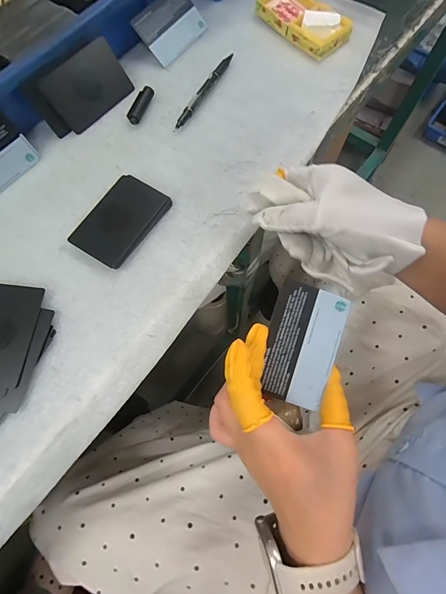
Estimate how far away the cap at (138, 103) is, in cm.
34.6
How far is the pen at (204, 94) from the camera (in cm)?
35.2
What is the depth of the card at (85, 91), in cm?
33.2
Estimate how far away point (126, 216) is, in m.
0.292
